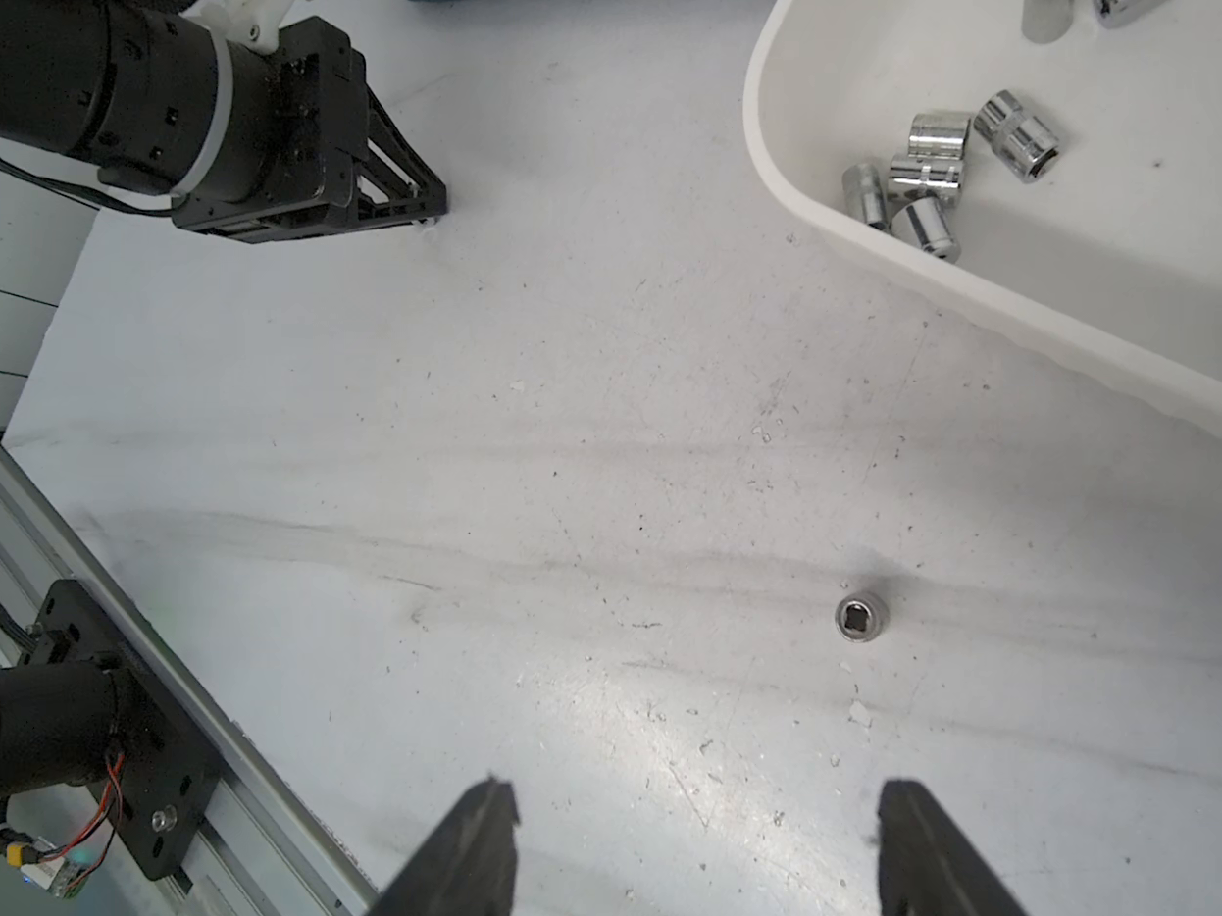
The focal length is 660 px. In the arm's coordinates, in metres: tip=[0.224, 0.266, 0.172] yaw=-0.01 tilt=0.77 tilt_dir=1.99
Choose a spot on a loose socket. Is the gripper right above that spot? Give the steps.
Loose socket: at (863, 620)
Where the gripper would land: (866, 690)
Offset right in the image ≈ 0.003 m
Offset up in the image ≈ 0.023 m
Image right, in the arm's axes = (cos(yaw), sin(yaw)) = (cos(-0.01), sin(-0.01)) = (1.000, -0.010)
Image up, in the arm's axes = (-sin(yaw), cos(yaw)) = (0.010, 1.000)
Move = offset right × image right + offset up × image up = 0.003 × (1.000, -0.010) + 0.023 × (0.010, 1.000) = (0.003, 0.023) m
Goal = tip + move = (0.224, 0.266) + (0.003, 0.023) = (0.227, 0.289) m
Distance to move = √(0.003² + 0.023²) = 0.023 m
Lined up (within 0.02 m)? 0.023 ≥ 0.02, so no
